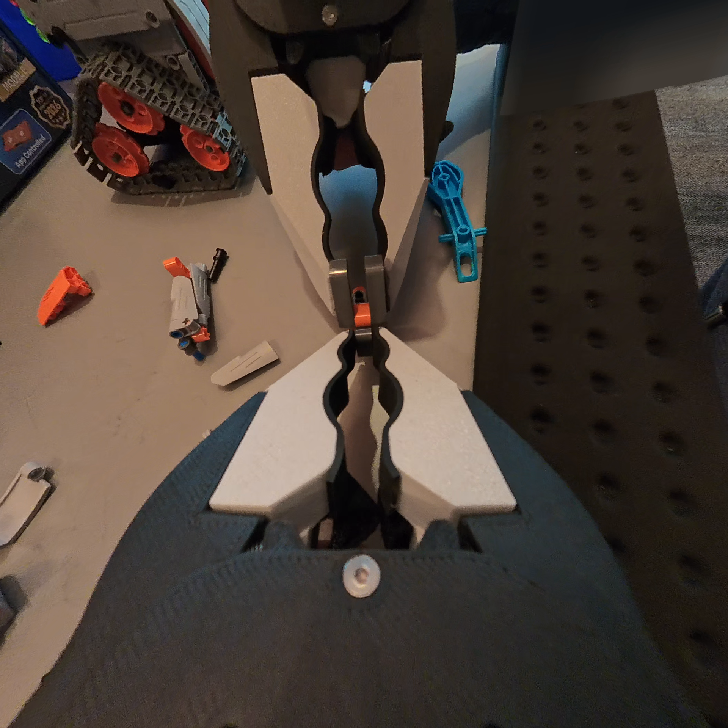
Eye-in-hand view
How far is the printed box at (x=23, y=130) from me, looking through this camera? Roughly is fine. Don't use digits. Two hundred seventy-seven millimetres.
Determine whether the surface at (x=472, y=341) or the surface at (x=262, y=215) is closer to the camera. The surface at (x=472, y=341).
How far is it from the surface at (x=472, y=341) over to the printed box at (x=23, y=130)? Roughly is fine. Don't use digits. Four hundred thirty-four millimetres.
